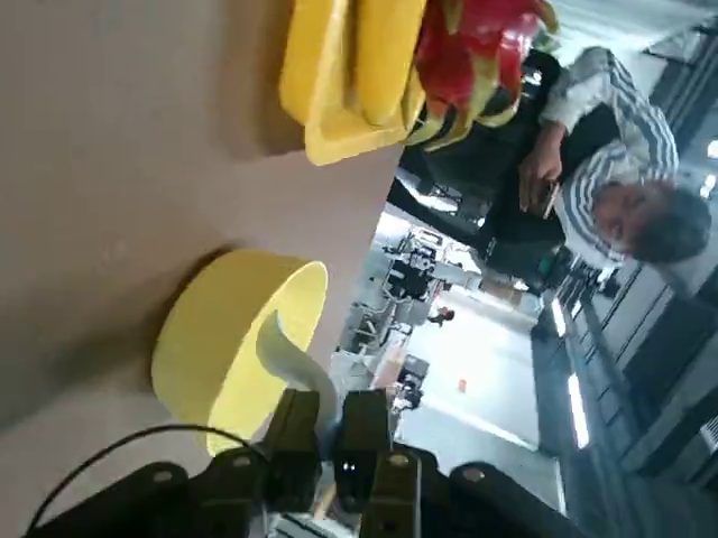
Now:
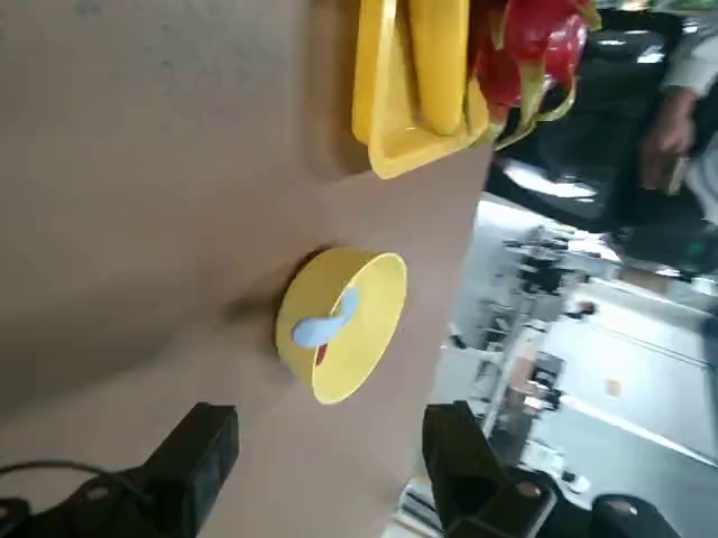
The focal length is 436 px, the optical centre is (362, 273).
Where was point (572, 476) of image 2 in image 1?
hidden
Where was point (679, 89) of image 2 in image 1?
[555, 123]
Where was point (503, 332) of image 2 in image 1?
[371, 334]
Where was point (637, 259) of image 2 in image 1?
[497, 273]
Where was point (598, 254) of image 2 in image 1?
[460, 265]
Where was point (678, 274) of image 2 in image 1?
[526, 287]
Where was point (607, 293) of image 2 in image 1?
[464, 301]
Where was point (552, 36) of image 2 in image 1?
[505, 32]
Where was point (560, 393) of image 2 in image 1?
[421, 394]
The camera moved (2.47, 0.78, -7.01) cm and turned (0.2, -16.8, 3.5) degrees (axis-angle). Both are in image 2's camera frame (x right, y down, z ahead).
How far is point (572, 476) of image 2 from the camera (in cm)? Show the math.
In image 1: hidden, so can't triangulate
Depth ~ 393.1 cm
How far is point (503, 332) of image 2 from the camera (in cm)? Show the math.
In image 1: (371, 334)
Lens distortion: small
Corrected for the turn = (371, 334) rotated by (-0.2, 16.8, -3.5) degrees = (508, 334)
Shift in x = 508 - 503 = 5 px, too small to triangulate
Depth ~ 539.7 cm
